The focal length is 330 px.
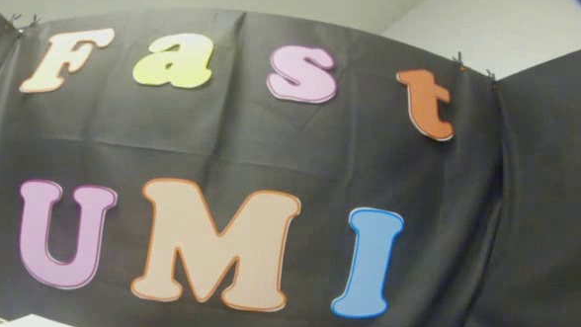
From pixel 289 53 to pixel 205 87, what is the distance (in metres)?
0.295

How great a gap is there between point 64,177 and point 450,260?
1.057m

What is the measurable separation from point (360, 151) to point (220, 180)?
37.2 centimetres

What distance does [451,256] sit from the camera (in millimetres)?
771

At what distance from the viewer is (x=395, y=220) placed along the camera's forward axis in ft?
2.564

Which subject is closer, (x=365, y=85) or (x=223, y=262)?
(x=223, y=262)

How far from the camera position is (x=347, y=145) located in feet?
2.729

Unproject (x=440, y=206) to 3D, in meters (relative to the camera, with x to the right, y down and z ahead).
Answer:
(0.431, 0.110, 0.824)

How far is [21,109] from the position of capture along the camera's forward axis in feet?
2.263

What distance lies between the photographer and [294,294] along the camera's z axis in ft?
2.209

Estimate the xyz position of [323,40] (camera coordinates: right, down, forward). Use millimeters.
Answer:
(134, -467, 982)

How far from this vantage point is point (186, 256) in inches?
25.62

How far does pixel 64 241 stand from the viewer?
1.957ft

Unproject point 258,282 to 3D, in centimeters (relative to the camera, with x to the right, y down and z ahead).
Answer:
(-6.5, 30.0, 66.3)

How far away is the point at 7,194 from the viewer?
0.589 meters

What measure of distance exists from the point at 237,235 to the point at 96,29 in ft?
3.015

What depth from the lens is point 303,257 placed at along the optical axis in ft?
2.320

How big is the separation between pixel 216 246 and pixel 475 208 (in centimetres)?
75.3

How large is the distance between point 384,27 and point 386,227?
2.033m

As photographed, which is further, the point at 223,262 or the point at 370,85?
the point at 370,85

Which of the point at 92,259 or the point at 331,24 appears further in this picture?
the point at 331,24
